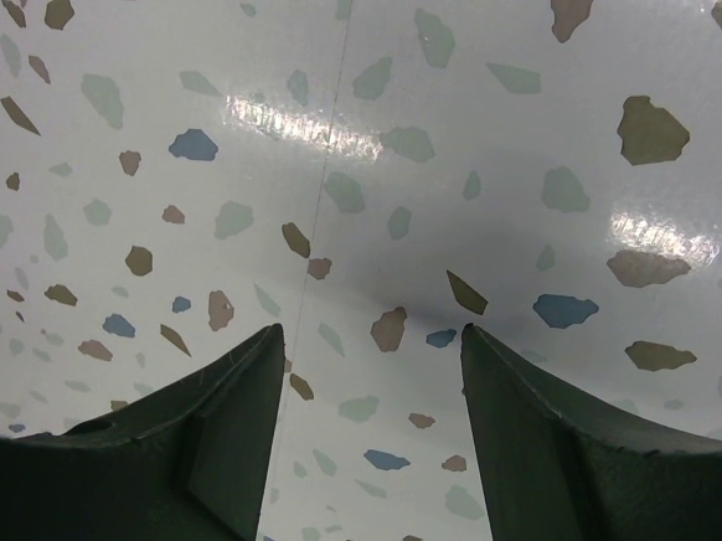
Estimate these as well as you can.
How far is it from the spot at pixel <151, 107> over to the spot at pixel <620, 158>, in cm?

Just about 14.8 cm.

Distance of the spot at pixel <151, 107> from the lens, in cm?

Estimated at 16.8 cm.

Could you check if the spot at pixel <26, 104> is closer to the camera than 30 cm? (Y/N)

Y

